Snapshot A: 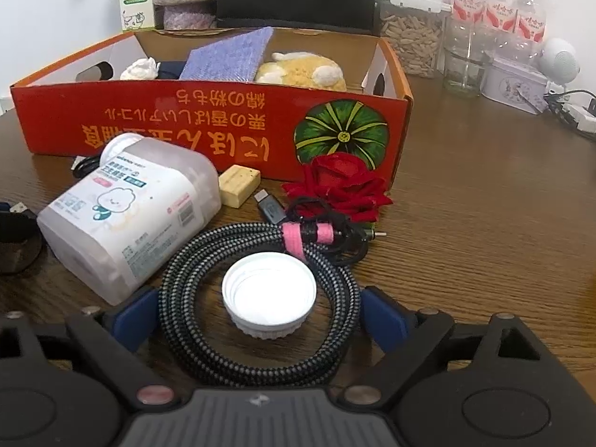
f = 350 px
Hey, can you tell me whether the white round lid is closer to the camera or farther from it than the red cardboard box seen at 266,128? closer
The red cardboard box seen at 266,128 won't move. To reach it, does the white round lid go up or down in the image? up
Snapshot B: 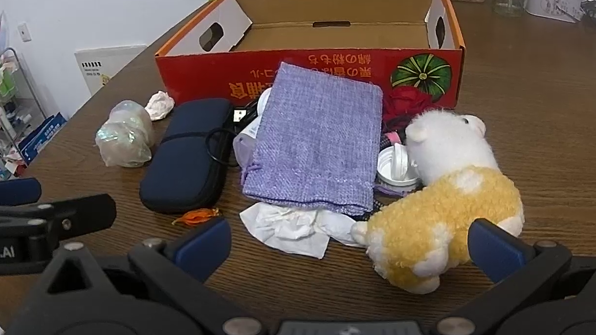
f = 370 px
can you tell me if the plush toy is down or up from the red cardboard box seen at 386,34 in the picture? down
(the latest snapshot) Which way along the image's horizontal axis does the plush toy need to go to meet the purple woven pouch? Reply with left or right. left
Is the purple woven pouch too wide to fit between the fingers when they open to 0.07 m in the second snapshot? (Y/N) Y
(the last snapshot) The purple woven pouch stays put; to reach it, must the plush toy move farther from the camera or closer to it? farther
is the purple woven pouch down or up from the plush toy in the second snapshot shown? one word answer up
